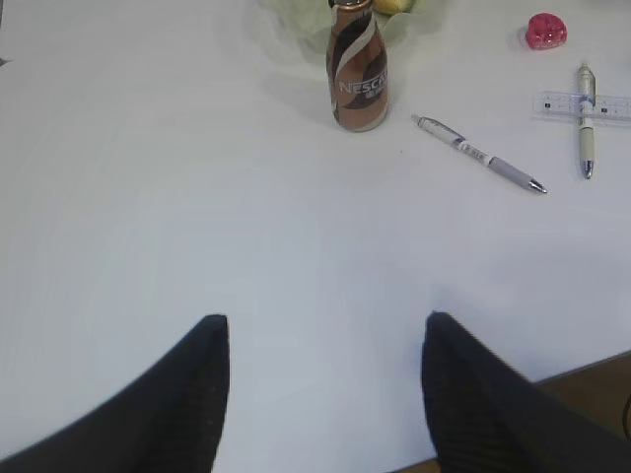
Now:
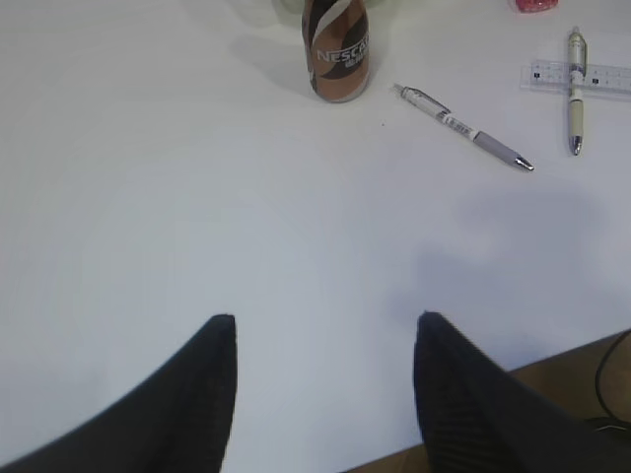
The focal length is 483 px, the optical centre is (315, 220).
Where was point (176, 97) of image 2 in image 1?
[209, 127]
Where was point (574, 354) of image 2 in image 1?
[591, 368]
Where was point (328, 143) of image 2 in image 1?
[350, 168]
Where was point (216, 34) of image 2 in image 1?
[246, 73]
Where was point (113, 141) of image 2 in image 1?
[150, 167]
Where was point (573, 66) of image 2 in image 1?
[582, 97]
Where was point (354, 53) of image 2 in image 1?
[374, 85]
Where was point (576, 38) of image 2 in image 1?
[584, 72]
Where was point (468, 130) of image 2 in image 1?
[483, 156]
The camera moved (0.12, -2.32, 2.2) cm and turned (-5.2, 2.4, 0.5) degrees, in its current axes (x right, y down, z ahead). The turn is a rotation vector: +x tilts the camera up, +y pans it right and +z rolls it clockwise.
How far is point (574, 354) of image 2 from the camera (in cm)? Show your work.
Same point in image 1: (591, 368)
Lens distortion: small
Corrected for the turn = (591, 368) rotated by (5.2, -2.4, -0.5) degrees = (560, 316)
Disparity in y = 316 - 354 = -38 px
Pixels from centre = 316 - 220 = 96 px
Depth = (focal length × move down - pixels from centre × move ahead) / disparity = (483 × (-2.32) - 96 × 2.2) / (-38) = (-1120.56 - 211.2) / (-38) = -1331.76 / (-38) = 35.0 cm
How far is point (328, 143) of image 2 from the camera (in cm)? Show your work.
Same point in image 1: (350, 168)
Lens distortion: small
Corrected for the turn = (350, 168) rotated by (5.2, -2.4, -0.5) degrees = (329, 123)
Disparity in y = 123 - 143 = -20 px
Pixels from centre = 123 - 220 = -97 px
Depth = (focal length × move down - pixels from centre × move ahead) / disparity = (483 × (-2.32) - (-97) × 2.2) / (-20) = (-1120.56 - (-213.4)) / (-20) = -907.16 / (-20) = 45.4 cm
